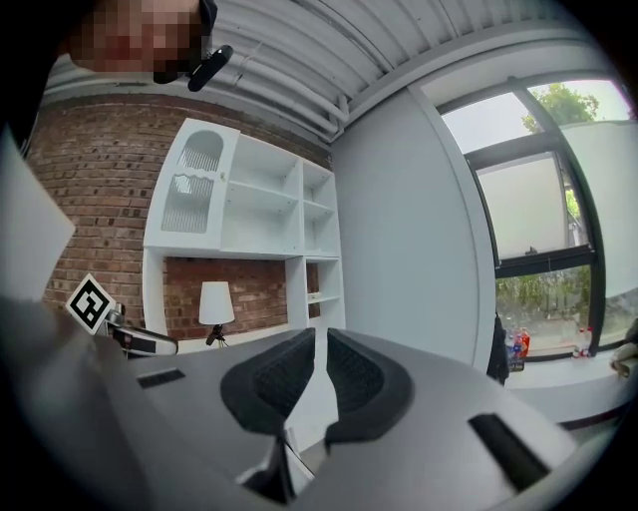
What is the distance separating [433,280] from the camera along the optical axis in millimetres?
796

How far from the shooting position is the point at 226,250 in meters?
0.558

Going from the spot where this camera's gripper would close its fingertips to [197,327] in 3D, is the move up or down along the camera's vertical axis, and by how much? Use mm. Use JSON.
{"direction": "down", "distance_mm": 359}

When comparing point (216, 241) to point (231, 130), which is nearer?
point (216, 241)

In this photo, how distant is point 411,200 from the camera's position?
92.1 centimetres

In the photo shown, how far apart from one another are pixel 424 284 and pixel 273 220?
106.7 cm

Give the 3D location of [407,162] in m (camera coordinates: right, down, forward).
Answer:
(0.635, -0.679, 0.930)

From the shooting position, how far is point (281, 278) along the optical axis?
102.7 cm

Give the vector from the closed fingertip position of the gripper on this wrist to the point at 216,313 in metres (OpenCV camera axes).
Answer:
(-0.422, 0.194, 0.413)

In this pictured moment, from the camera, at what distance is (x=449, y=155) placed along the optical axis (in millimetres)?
702

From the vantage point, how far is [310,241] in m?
1.120

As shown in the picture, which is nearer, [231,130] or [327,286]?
[231,130]

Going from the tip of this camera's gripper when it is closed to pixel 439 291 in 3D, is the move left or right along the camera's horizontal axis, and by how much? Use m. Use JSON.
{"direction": "right", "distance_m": 0.719}

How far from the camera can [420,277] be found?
85.9cm

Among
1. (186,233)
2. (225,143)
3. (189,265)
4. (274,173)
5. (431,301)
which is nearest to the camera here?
(186,233)

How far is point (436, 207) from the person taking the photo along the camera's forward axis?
79.5 centimetres

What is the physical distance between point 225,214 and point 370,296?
1.153 meters

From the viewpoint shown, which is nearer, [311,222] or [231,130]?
[231,130]

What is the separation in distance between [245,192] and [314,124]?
1154mm

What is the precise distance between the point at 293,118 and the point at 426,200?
1.319m

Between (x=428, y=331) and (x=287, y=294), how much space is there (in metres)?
0.936

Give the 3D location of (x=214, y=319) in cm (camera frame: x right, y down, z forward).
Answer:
(-43.2, 26.8, 50.5)

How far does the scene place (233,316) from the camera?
0.595 meters

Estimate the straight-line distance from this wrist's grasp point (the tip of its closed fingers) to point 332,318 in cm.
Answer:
96.6

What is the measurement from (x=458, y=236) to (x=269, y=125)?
1743mm

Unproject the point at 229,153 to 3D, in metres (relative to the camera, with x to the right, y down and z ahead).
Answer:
(-0.442, -0.483, 0.579)

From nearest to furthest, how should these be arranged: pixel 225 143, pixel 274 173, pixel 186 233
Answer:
pixel 186 233
pixel 225 143
pixel 274 173
